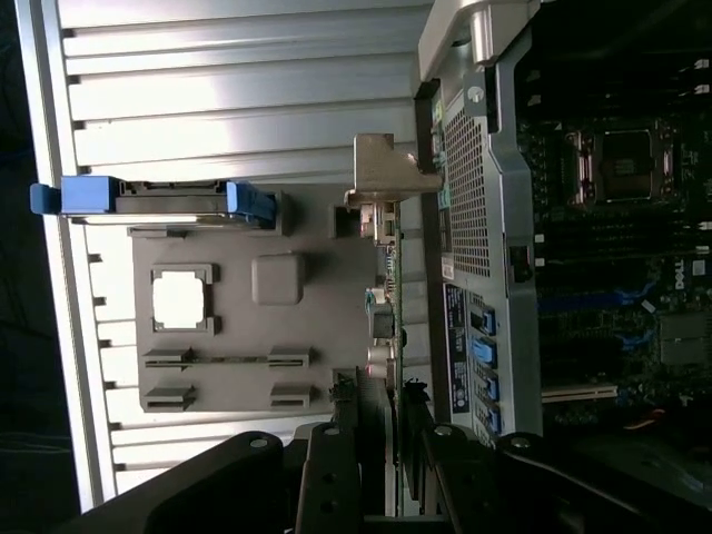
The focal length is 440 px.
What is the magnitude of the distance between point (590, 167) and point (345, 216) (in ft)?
0.71

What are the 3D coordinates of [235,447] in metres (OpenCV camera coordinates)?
(-0.027, 0.039, 0.098)

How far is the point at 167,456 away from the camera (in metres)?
0.41

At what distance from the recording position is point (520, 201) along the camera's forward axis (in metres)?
0.23

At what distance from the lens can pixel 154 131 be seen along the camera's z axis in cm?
39.3

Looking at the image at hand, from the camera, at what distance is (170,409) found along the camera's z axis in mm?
379

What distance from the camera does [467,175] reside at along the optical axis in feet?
0.96

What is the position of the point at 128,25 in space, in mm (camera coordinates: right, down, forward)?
(-202, -221, 386)

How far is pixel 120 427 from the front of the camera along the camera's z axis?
0.41 meters

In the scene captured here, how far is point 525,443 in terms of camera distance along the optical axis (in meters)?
0.10

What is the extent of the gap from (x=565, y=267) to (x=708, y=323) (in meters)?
0.14

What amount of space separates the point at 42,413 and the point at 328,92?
1.37 metres

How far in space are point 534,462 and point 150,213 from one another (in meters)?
0.23

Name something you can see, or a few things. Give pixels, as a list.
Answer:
- gpu (386, 279)

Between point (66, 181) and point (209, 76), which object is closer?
point (66, 181)

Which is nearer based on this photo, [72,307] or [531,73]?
[531,73]

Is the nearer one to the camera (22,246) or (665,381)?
(665,381)

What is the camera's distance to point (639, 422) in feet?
1.21
